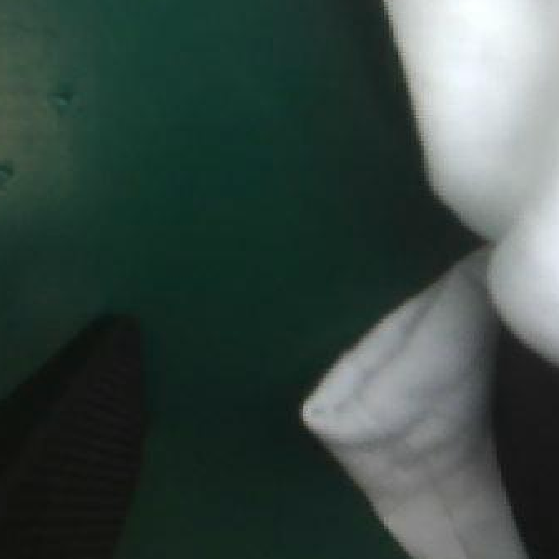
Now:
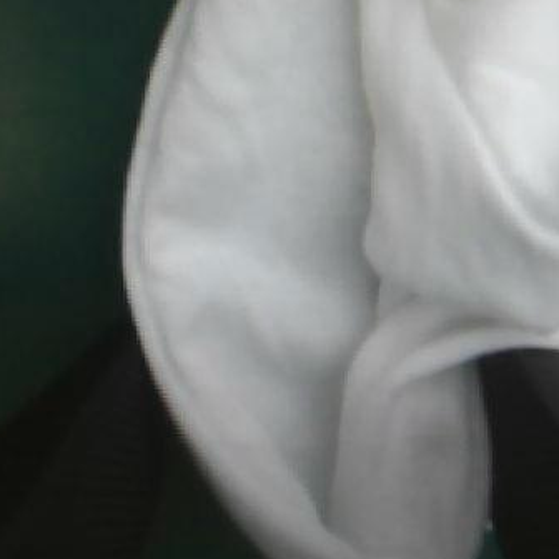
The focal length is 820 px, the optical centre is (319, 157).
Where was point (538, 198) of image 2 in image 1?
out of view
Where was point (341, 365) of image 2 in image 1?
out of view
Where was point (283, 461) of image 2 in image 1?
out of view
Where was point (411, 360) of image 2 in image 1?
out of view
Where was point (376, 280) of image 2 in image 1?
out of view
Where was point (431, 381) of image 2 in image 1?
out of view
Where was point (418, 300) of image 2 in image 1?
out of view
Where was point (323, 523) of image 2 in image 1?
out of view
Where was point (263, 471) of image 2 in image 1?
out of view
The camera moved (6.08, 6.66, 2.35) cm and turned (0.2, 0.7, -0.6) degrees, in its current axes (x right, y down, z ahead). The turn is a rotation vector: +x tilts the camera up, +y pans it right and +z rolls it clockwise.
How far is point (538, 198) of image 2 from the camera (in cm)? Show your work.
Same point in image 1: out of view, so can't triangulate
Depth ≈ 9.8 cm
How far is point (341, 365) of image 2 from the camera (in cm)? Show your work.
Same point in image 1: out of view, so can't triangulate
Depth ≈ 11.4 cm
